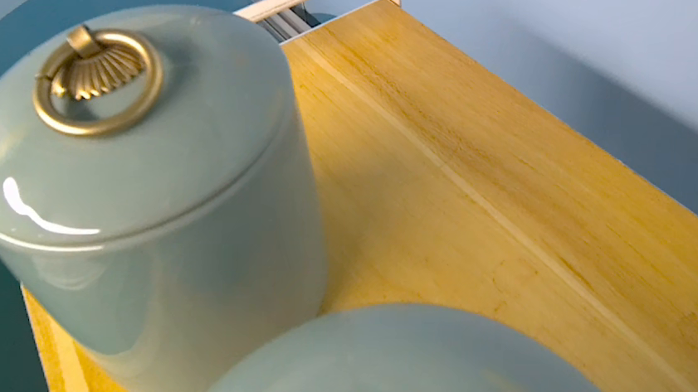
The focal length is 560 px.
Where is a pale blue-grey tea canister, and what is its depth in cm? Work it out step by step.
Pixel: (135, 179)
Edge pixels: (26, 288), (294, 97)
Apparent span = √((294 − 26)² + (288 − 97)²) = 329 px
True span ≈ 7.0 cm
Depth = focal length × true span / apparent span = 560 × 7.0 / 329 = 11.9 cm
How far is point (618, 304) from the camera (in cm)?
17.2
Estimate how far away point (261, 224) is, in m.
0.129
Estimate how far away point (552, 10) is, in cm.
42.7
